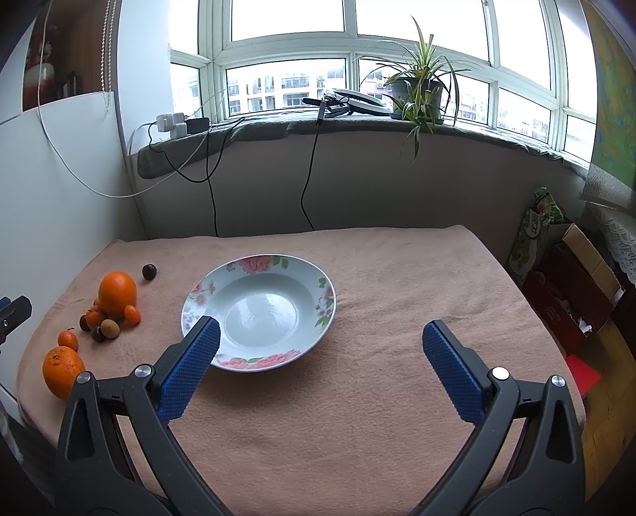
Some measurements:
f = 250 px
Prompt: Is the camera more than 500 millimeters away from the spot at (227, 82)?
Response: Yes

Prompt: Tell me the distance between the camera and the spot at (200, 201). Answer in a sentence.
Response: The camera is 544 millimeters from the spot at (200, 201).

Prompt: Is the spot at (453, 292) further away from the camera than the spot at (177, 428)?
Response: Yes

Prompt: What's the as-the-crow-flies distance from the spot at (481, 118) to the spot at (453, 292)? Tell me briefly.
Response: Looks like 1422 millimeters.

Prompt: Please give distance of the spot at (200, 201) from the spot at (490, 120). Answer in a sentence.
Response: They're about 1580 millimeters apart.

